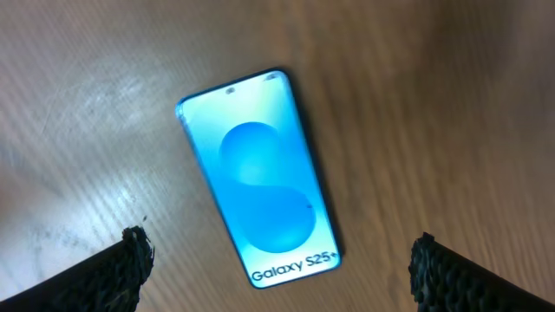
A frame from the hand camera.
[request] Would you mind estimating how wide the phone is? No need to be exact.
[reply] Edge to edge, the phone spans 7 cm.
